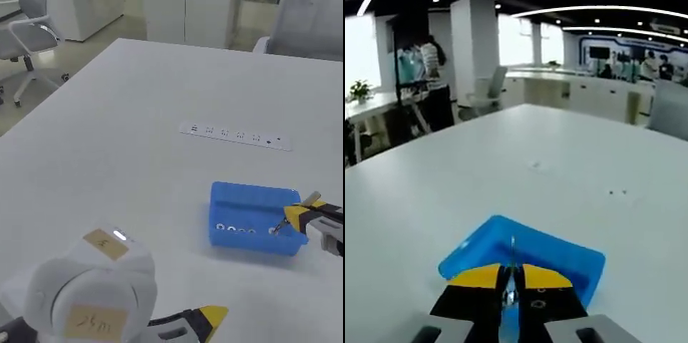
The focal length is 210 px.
1. At what distance from the camera does the container at 527,251 appear? Reply in plain English.
It's roughly 0.9 ft from the lens.
2. For this image, determine the depth of pixel 356,98. Reply in plain English.
7.1 ft or so.
3. Quick check: how far is pixel 484,99 from the container at 527,251? Reply in plain English.
My estimate is 6.8 ft.
4. Straight-line distance, pixel 357,294 to pixel 441,14? Reply in plain English.
16.1 ft or so.
5. how far is pixel 457,289 from pixel 502,76 in real life
Reply in plain English.
Looks like 7.4 ft.
